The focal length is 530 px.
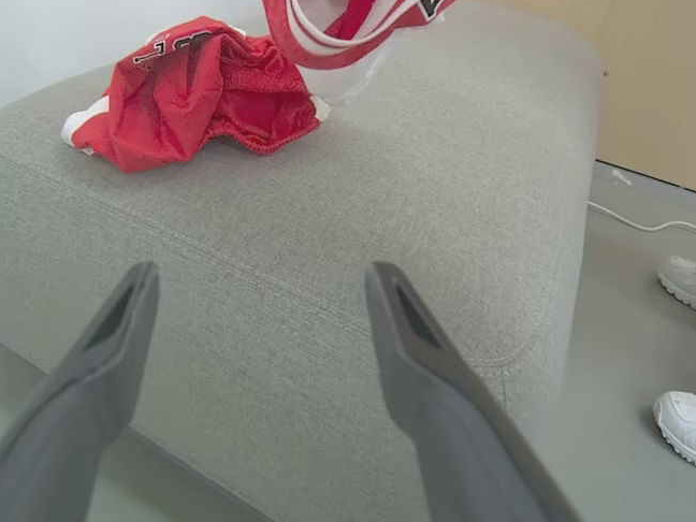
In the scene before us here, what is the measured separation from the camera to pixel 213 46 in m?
0.38

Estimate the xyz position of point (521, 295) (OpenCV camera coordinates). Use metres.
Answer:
(0.120, 0.025, 0.391)

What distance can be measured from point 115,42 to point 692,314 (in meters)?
1.08

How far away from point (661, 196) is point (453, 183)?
46.51 inches

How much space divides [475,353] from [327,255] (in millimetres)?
118

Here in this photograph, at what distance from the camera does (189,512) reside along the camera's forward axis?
52.8 cm

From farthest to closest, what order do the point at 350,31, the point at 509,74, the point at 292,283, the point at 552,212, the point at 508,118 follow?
the point at 509,74 → the point at 508,118 → the point at 552,212 → the point at 292,283 → the point at 350,31

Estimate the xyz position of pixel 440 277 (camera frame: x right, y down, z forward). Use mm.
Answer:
(63, 12, 379)

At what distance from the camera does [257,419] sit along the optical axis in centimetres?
39.1

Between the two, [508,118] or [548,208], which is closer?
[548,208]

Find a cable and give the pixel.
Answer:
(665,226)

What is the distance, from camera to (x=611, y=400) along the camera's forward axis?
80.2 centimetres

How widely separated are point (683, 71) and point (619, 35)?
16.6 centimetres

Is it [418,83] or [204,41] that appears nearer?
[204,41]

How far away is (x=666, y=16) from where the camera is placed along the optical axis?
1302 millimetres

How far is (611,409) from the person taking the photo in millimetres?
788

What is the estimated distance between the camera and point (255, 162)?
0.42m

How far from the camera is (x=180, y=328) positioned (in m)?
0.38
